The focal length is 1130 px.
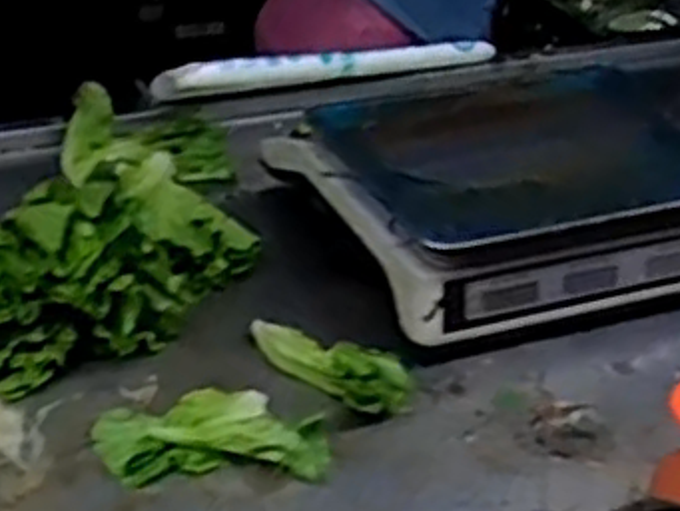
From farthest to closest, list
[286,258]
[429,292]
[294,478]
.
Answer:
[286,258], [429,292], [294,478]

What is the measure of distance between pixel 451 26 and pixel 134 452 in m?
1.018

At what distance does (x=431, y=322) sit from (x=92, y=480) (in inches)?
11.26

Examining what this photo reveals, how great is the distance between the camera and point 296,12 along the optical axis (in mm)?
1517

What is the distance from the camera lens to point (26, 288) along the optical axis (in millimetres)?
798

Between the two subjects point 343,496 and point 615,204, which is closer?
point 343,496

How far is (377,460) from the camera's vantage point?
2.652 ft

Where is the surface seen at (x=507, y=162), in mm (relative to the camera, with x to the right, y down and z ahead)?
(141, -79, 987)

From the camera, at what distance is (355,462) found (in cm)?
80.5

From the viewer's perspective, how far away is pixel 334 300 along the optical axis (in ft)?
3.405

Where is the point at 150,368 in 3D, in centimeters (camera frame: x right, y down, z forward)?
(-14.8, 8.8, 87.5)

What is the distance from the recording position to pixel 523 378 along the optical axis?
912 millimetres

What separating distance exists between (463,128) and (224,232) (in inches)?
9.14

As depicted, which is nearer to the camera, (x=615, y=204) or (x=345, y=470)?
(x=345, y=470)

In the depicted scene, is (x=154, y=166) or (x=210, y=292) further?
(x=154, y=166)

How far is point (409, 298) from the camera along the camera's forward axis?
891 mm

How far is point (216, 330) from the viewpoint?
0.922 metres

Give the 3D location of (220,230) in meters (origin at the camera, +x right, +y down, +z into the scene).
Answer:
(-0.101, -0.021, 0.956)

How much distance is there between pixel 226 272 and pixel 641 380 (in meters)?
0.350

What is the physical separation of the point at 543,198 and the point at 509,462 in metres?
0.228

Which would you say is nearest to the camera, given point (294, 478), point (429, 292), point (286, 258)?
point (294, 478)

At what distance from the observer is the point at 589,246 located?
36.25 inches

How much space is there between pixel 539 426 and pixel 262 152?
16.52 inches
